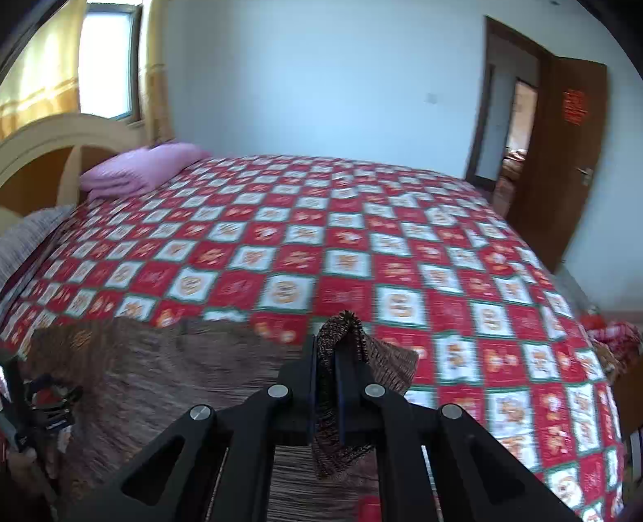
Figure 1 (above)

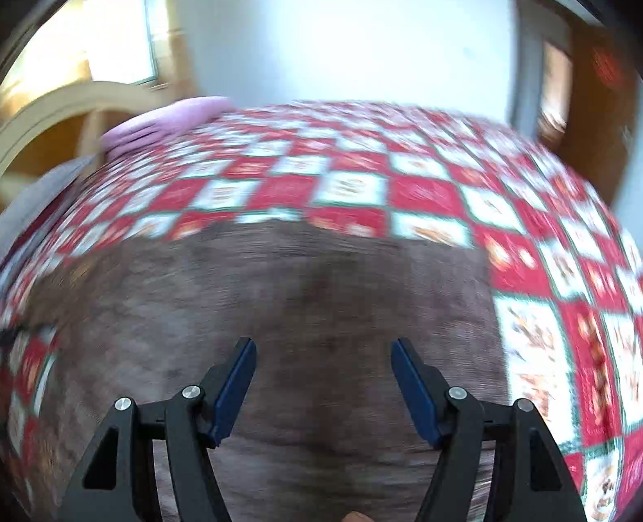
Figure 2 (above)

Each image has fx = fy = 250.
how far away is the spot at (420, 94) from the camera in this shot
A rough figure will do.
59 in or so.
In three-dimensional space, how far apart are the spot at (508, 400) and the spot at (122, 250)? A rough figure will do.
My estimate is 16 in.
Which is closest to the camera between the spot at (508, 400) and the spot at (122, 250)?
It's the spot at (508, 400).
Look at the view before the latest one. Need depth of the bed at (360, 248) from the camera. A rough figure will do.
It's roughly 21 in from the lens.
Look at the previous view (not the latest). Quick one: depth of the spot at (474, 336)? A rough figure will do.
Roughly 14 in from the viewpoint.
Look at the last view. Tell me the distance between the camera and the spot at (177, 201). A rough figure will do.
13 in or so.
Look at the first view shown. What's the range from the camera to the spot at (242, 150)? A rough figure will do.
About 74 in from the camera.
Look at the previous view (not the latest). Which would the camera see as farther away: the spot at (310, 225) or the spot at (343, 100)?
The spot at (343, 100) sits farther back.
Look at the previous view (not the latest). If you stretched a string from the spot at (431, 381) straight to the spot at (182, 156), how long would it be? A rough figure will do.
Approximately 52 in.
